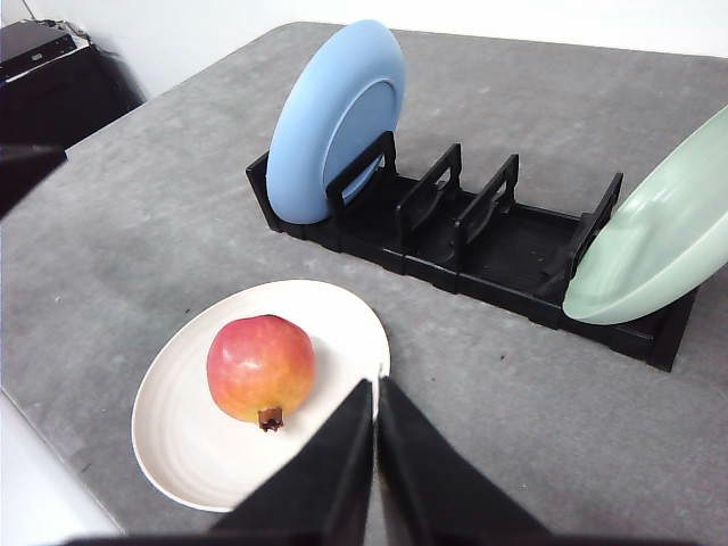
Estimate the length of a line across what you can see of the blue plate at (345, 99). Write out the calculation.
Real span ≈ 18.1 cm
Opposite edges: (270, 202), (394, 38)
Apparent span = √((394 - 270)² + (202 - 38)²) = 206 px
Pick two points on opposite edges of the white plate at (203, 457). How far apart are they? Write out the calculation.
Real span ≈ 20.2 cm
Opposite edges: (139, 463), (368, 307)
Apparent span = √((368 - 139)² + (463 - 307)²) = 277 px
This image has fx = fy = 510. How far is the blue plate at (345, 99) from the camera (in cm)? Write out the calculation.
Distance from the camera = focal length · real span / apparent span = 510 · 18.1 / 206 = 44.8 cm
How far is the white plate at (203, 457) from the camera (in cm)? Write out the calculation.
Distance from the camera = focal length · real span / apparent span = 510 · 20.2 / 277 = 37.2 cm
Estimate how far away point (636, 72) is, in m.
0.65
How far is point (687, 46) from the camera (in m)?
0.66
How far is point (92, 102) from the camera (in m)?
1.59
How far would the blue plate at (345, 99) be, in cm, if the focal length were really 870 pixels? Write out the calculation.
Distance from the camera = focal length · real span / apparent span = 870 · 18.1 / 206 = 76.4 cm
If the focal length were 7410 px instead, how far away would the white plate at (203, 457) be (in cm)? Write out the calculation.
Distance from the camera = focal length · real span / apparent span = 7410 · 20.2 / 277 = 540.4 cm
